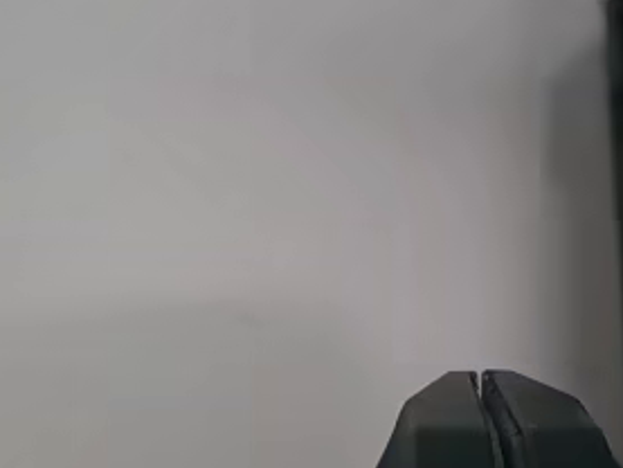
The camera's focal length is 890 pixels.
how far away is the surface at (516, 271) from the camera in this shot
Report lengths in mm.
138 millimeters

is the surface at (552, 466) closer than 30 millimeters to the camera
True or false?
false

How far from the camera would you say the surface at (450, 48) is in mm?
166 millimeters

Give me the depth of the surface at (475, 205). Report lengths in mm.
144 millimeters

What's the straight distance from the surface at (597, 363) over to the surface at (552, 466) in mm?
67 millimeters

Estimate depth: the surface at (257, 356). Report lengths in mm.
119 millimeters

